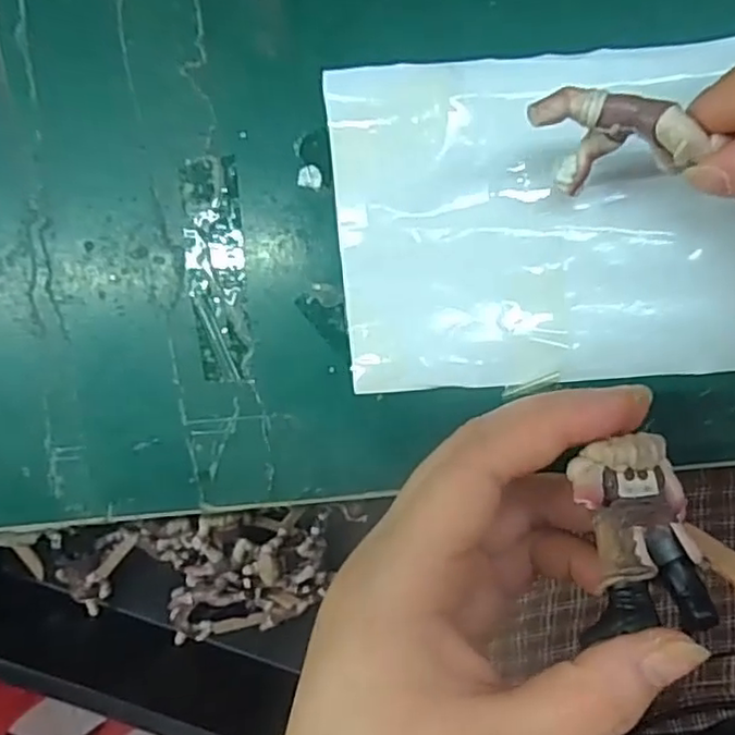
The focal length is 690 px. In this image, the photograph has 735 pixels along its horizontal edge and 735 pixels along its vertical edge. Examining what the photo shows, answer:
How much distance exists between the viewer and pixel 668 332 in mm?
205

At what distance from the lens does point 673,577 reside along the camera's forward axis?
158mm

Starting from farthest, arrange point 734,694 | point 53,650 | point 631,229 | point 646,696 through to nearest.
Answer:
point 53,650 > point 734,694 > point 631,229 > point 646,696

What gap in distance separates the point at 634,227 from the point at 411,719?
6.11 inches

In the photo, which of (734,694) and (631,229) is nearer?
(631,229)

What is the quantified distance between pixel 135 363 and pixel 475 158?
131 mm

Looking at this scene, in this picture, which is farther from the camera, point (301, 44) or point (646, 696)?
point (301, 44)

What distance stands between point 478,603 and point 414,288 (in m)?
0.101

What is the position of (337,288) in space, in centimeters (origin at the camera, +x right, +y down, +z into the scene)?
(-0.7, -2.5, 23.5)

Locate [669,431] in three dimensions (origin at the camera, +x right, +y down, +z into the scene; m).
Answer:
(0.099, 0.021, 0.210)

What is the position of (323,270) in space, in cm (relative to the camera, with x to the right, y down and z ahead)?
(-1.1, -3.0, 23.6)

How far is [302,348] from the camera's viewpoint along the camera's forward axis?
0.785 feet

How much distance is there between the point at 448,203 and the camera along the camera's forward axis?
0.221 metres

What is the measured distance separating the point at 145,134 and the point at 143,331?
0.062m

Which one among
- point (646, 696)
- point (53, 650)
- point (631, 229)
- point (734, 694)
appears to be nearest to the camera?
point (646, 696)

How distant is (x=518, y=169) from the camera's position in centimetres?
21.6

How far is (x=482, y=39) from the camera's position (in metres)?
0.219

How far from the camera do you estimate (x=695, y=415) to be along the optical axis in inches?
8.16

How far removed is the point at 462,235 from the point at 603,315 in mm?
51

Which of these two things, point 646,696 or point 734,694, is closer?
point 646,696

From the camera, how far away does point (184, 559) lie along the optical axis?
0.531 meters

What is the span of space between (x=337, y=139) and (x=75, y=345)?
0.366 feet

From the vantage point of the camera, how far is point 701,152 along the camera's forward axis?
168mm
